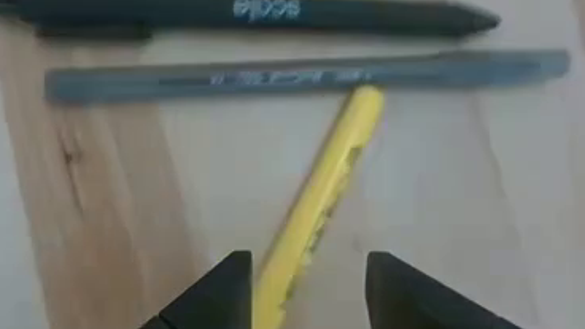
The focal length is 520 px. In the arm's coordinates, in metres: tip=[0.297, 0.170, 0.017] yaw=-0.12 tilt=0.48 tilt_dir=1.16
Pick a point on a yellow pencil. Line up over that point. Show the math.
Yellow pencil: pixel (320, 196)
Spot straight below the gripper: (287, 263)
Gap right in the image ≈ 0.009 m
Gap up in the image ≈ 0.018 m
Image right, in the arm's axes = (cos(yaw), sin(yaw)) = (cos(-0.12), sin(-0.12)) = (0.993, -0.120)
Image up, in the arm's axes = (-sin(yaw), cos(yaw)) = (0.120, 0.993)
Move = gap right × image right + gap up × image up = 0.009 × (0.993, -0.120) + 0.018 × (0.120, 0.993) = (0.011, 0.017) m
New position = tip + move = (0.297, 0.170) + (0.011, 0.017) = (0.308, 0.187) m
Distance to move = √(0.011² + 0.017²) = 0.02025 m
Lined up before the move (within 0.02 m)? 0.02025 ≥ 0.02, so no
